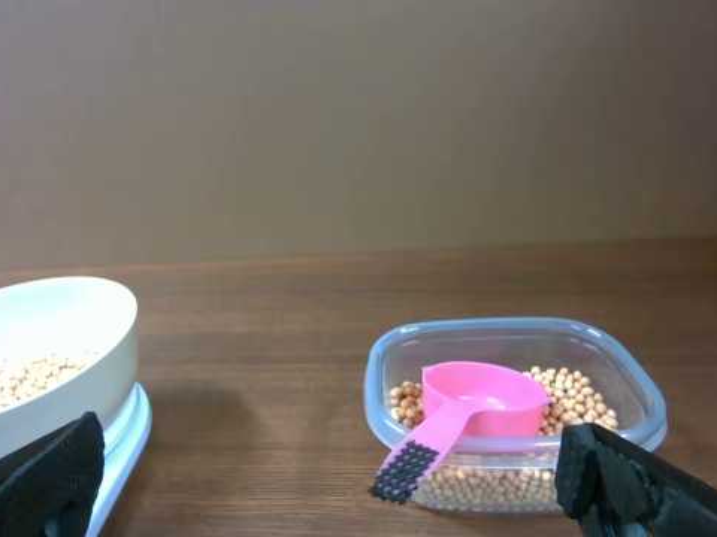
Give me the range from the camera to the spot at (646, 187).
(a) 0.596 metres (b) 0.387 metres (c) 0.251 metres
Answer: (a) 0.596 metres
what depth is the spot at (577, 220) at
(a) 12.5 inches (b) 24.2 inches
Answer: (b) 24.2 inches
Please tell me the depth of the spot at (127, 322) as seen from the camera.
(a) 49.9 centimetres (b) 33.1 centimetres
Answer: (b) 33.1 centimetres
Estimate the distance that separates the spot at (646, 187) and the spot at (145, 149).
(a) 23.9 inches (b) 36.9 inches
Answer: (a) 23.9 inches
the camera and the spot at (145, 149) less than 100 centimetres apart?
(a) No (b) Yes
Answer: (b) Yes
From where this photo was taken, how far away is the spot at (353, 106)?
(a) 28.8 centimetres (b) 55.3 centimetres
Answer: (b) 55.3 centimetres
